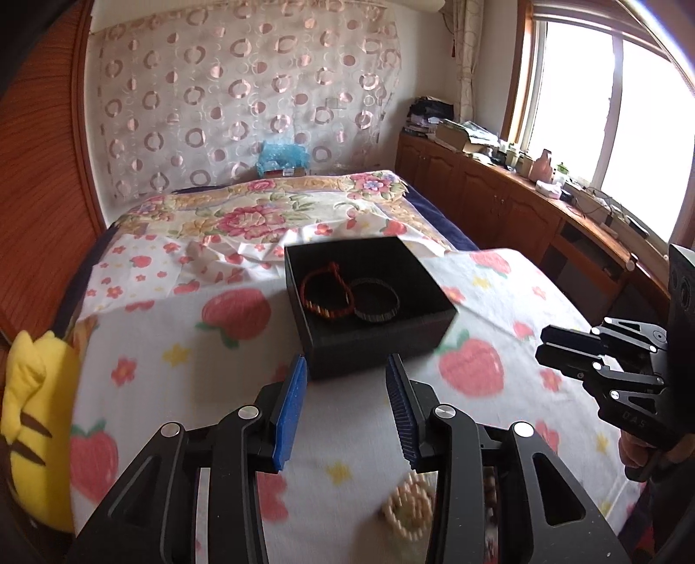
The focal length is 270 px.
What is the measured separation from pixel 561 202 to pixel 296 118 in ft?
5.965

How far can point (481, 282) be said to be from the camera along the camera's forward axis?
1.128 feet

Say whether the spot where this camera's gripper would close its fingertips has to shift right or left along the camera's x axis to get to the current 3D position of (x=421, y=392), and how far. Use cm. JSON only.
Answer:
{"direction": "right", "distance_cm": 2.8}

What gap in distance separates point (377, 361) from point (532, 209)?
1.360 meters

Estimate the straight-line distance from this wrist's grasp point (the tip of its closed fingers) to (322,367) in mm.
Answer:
73

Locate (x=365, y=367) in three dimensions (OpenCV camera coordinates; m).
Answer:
(0.016, 0.061, 0.221)

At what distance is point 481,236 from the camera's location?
147.1 centimetres

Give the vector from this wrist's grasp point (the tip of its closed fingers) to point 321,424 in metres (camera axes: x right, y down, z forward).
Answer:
(-0.019, 0.065, 0.059)

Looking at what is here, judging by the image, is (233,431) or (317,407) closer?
(233,431)

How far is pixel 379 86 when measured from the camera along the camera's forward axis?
1564mm

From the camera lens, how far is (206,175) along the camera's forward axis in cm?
162.1

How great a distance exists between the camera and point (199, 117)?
1310 mm

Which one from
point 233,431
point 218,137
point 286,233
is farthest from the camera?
point 218,137

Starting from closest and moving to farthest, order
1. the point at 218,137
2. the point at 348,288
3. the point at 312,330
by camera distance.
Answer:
the point at 312,330, the point at 348,288, the point at 218,137

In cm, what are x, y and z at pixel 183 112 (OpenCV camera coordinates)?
(-110.3, -123.5, 122.8)

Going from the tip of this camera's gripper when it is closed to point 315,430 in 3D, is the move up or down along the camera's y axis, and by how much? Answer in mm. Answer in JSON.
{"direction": "down", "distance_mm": 69}

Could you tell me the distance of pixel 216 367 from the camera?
0.213m

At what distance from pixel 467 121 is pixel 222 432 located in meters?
2.151

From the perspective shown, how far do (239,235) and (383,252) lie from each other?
735 mm

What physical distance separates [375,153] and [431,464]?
227.8 cm

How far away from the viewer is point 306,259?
0.903 ft

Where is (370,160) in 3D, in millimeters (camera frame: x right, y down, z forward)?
(192, -1114, 2004)

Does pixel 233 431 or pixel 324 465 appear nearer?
pixel 233 431

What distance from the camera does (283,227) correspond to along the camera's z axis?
0.930 m

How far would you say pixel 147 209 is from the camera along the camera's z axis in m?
0.916

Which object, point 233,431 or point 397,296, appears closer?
point 233,431

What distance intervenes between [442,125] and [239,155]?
4.803 feet
